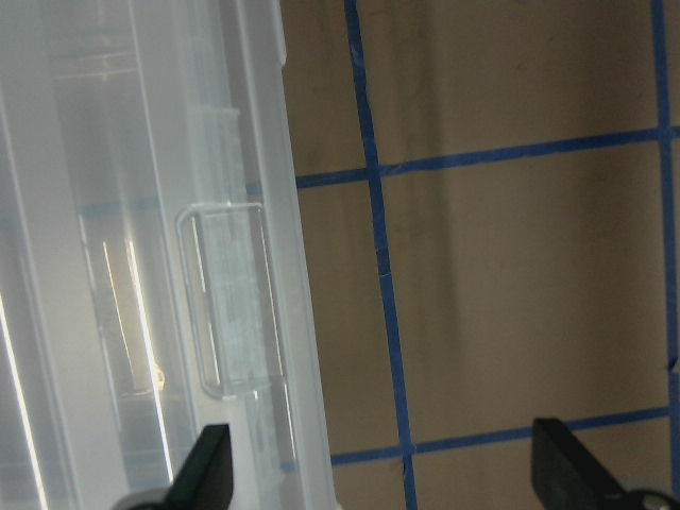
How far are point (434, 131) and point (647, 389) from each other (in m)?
0.291

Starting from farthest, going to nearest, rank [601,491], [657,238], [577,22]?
[657,238], [577,22], [601,491]

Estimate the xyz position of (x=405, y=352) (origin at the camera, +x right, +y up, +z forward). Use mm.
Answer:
(53, -82, 417)

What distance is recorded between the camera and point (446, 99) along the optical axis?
38.7 cm

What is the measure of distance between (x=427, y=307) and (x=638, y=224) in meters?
0.186

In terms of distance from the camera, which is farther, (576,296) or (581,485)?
(576,296)

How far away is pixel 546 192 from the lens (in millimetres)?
400

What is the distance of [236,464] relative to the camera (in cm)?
28.1

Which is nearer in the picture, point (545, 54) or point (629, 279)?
point (545, 54)

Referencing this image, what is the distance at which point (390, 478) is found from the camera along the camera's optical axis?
433 millimetres

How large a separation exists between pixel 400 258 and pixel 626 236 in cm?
18.8

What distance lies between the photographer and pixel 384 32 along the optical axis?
1.241ft

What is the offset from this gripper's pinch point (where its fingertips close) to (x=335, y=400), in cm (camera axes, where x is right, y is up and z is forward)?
(-1.8, -6.6, 26.1)

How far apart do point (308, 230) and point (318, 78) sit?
118 mm

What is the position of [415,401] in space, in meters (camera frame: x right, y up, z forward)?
(0.063, -0.125, 0.423)

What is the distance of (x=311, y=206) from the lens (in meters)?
0.396

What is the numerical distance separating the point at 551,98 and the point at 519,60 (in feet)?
0.131

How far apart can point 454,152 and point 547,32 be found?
11.5cm

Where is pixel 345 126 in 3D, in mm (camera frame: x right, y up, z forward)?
(3, 100, 388)

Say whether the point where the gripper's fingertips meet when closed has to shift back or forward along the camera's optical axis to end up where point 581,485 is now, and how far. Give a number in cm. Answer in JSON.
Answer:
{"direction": "back", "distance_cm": 4.6}

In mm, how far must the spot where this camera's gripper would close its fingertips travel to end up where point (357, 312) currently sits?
250

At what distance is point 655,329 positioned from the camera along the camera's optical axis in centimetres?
42.0

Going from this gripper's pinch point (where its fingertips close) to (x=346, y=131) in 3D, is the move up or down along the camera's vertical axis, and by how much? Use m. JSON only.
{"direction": "up", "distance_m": 0.155}

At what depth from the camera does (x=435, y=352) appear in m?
0.417

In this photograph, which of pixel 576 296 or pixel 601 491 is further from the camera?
pixel 576 296

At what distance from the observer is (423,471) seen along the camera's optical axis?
0.433 metres

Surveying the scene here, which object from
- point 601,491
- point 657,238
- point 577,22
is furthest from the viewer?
point 657,238
